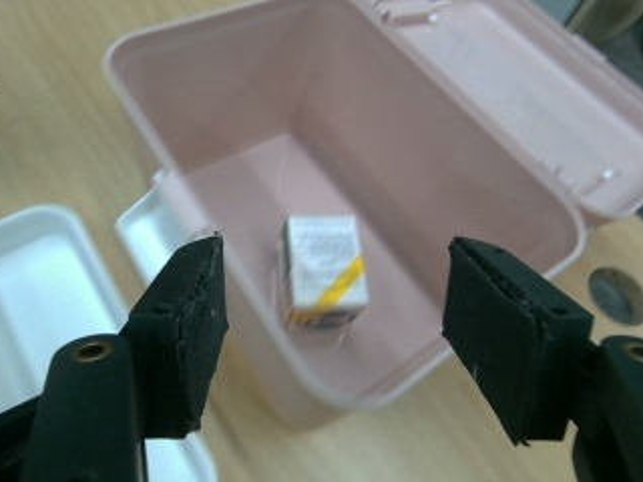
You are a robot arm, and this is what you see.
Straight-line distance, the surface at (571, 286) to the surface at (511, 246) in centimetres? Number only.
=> 13.0
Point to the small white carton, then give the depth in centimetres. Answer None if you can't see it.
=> (322, 274), 26.1 centimetres
